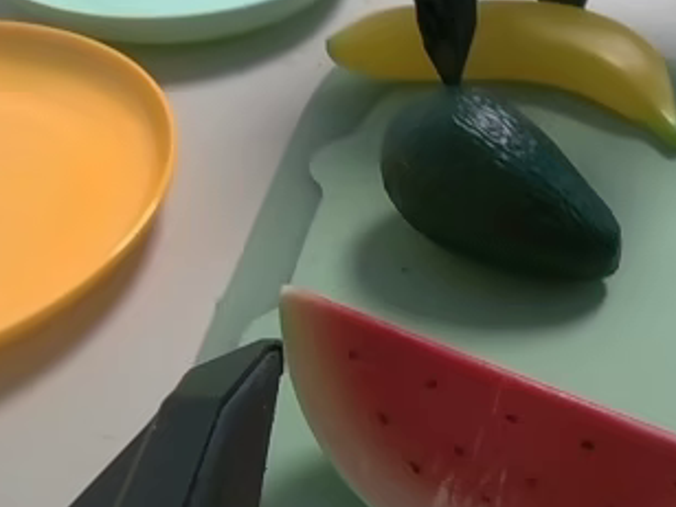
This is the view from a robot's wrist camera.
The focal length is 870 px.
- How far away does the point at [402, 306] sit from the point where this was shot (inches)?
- That's 12.3 inches.
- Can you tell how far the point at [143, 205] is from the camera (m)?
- It's roughly 0.342 metres from the lens.
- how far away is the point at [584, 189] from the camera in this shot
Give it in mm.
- Looks like 296 millimetres.
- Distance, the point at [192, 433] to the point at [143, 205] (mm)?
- 253 millimetres
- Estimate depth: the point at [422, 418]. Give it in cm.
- Maybe 21.1 centimetres.
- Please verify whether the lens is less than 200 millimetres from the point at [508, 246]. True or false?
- false
